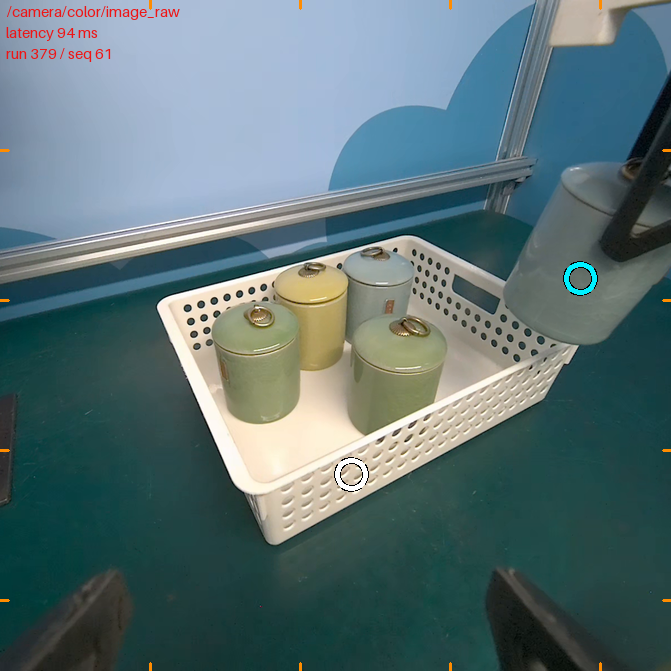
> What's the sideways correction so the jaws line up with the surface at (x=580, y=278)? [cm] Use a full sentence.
Taken left-right from the claw, the surface at (x=580, y=278) is located 16.5 cm right.
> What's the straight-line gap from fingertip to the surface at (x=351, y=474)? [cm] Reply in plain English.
Straight-line range from the fingertips to the surface at (x=351, y=474): 17.0 cm.
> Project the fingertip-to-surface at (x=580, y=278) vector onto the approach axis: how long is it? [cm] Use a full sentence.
The axial distance from the jaws to the surface at (x=580, y=278) is 16.3 cm.
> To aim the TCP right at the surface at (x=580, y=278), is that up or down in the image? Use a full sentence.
In the camera picture, the vertical way to aim at the surface at (x=580, y=278) is up.
